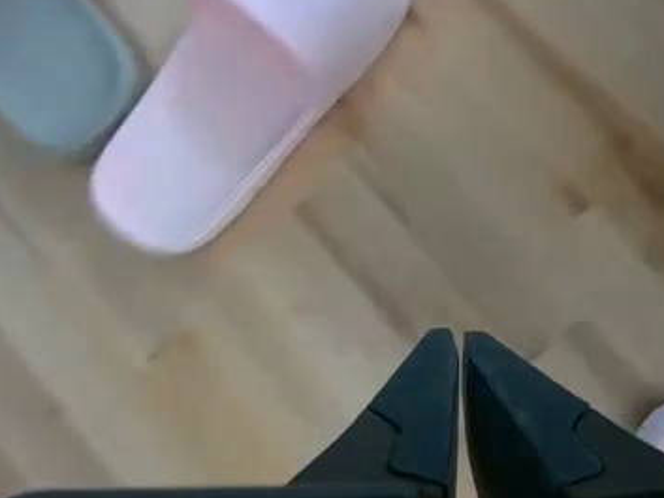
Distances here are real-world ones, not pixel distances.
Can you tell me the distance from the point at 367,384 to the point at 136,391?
13.5 cm

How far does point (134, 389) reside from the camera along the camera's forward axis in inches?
14.66

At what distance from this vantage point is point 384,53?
36.2 cm

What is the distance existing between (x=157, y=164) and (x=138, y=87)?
0.055 metres

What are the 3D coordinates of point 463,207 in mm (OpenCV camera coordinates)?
(76, -24, 346)

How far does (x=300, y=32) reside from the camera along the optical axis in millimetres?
311

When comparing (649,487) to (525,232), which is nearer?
(649,487)

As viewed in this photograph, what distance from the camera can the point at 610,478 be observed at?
56 mm

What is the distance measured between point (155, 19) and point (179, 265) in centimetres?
15.2

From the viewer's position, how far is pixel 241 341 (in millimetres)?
363

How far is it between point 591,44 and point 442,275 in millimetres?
161

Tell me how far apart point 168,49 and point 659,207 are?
30.5cm

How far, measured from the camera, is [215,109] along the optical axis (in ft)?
1.156

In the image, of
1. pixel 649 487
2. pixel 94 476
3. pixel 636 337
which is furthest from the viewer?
pixel 94 476

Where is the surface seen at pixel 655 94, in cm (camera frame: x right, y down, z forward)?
(18.6, -8.9, 33.0)

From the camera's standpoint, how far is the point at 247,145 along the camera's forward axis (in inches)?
13.71

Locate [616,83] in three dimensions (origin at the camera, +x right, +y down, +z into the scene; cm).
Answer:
(16.4, -9.6, 33.5)

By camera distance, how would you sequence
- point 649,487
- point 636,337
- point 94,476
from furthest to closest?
point 94,476
point 636,337
point 649,487

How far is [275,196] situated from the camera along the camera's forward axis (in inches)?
14.45

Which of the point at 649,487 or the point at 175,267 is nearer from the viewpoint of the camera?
the point at 649,487

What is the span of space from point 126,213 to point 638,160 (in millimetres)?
286

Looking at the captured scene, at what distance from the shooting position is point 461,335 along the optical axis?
13.38 inches

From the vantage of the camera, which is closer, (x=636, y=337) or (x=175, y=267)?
(x=636, y=337)
